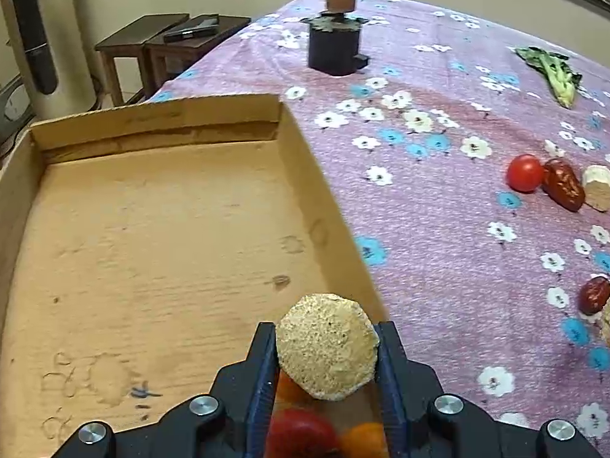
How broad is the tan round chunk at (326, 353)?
2.9 centimetres

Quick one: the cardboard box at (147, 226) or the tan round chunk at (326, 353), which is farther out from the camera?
the cardboard box

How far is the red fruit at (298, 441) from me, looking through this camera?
12.5 centimetres

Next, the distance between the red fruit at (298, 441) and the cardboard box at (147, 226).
15.8 centimetres

